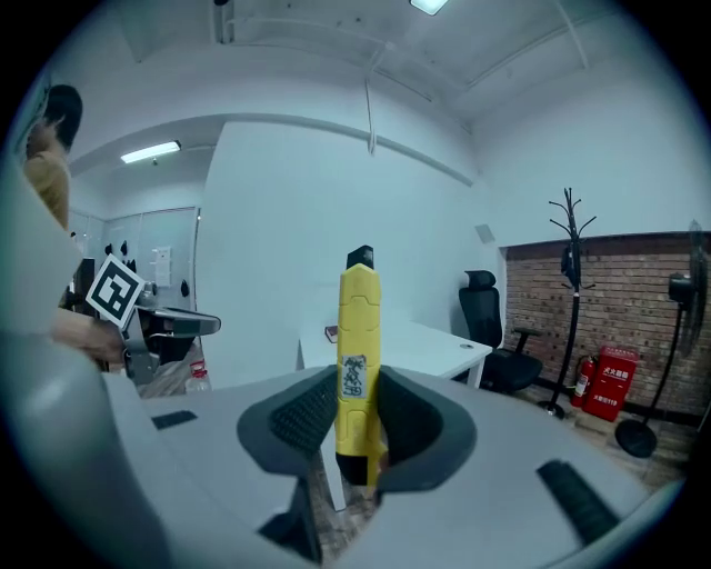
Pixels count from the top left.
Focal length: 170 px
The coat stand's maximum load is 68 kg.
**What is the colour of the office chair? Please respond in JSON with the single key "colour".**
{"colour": "black"}

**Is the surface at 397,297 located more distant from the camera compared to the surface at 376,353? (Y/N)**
Y.

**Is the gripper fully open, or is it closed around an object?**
Closed around an object

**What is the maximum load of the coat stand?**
68 kg

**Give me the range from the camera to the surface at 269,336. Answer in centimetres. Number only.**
86.0

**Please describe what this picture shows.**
A gripper holds a yellow and black tool upright in a white-walled room containing a white table, a black office chair, a coat stand, a fan and red fire-safety equipment beside a brick-patterned wall, with a person at the left.

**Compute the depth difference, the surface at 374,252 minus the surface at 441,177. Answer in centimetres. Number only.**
-28.2

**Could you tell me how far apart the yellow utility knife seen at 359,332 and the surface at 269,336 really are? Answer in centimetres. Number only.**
94.5

